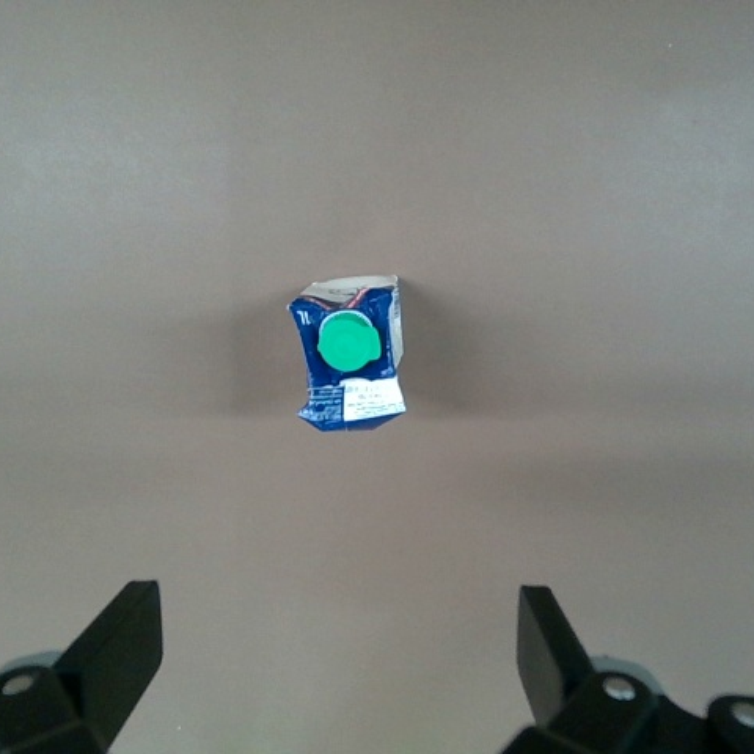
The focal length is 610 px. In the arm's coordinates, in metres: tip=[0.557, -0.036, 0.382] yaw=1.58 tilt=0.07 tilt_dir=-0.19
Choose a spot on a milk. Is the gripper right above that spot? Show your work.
Milk: at (349, 351)
Where the gripper would land: (368, 423)
Offset right in the image: about -0.010 m
Offset up in the image: about 0.043 m
Image right, in the arm's axes = (cos(yaw), sin(yaw)) = (cos(1.58), sin(1.58)) = (-0.009, 1.000)
Image up, in the arm's axes = (-sin(yaw), cos(yaw)) = (-1.000, -0.009)
Move = offset right * image right + offset up * image up = -0.010 * (-0.009, 1.000) + 0.043 * (-1.000, -0.009) = (-0.043, -0.010) m
Goal = tip + move = (0.557, -0.036) + (-0.043, -0.010) = (0.514, -0.046) m
Length of the move = sqrt((-0.043)^2 + (-0.010)^2) = 0.044 m
Lined up (within 0.02 m)? 0.044 >= 0.02, so no
